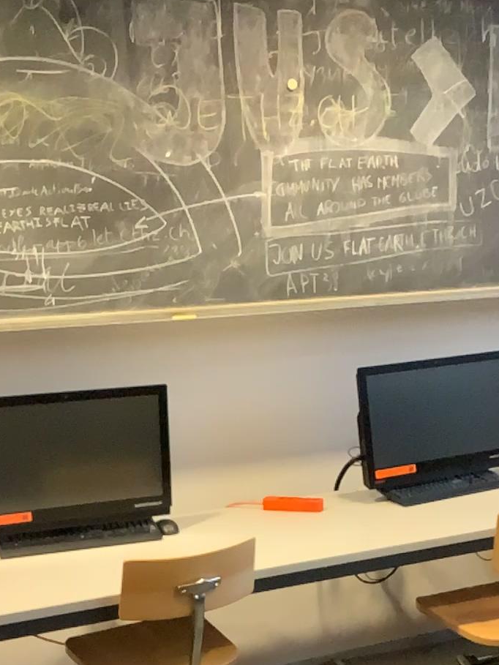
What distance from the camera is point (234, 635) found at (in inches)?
162

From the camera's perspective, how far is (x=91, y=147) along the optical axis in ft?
11.3

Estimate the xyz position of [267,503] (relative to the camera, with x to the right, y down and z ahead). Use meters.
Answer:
(0.05, 0.52, 3.54)

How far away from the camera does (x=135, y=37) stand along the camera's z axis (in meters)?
3.48

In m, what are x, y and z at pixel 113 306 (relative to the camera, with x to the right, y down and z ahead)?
(-0.40, -0.08, 3.48)

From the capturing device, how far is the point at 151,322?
3.75 meters

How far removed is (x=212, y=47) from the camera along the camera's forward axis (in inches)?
141

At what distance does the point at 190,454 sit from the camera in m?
3.91

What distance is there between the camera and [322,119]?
12.3 ft

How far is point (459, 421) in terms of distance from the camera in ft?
12.5

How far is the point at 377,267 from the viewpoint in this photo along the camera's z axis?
3.84 meters
